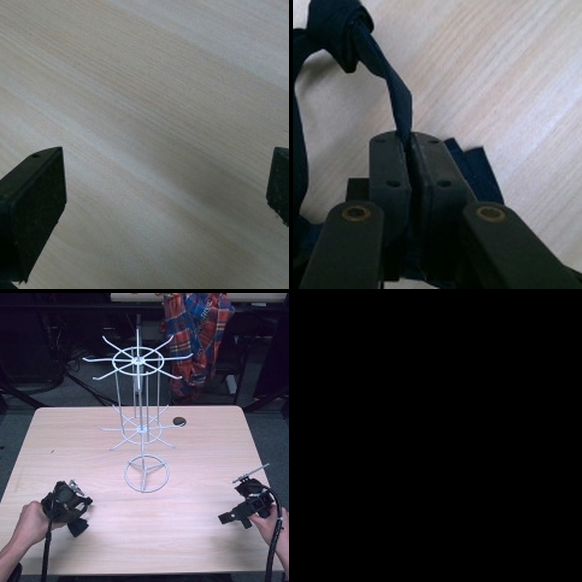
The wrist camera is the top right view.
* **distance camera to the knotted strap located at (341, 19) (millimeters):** 97
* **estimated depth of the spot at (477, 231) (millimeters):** 73
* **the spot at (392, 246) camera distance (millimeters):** 82
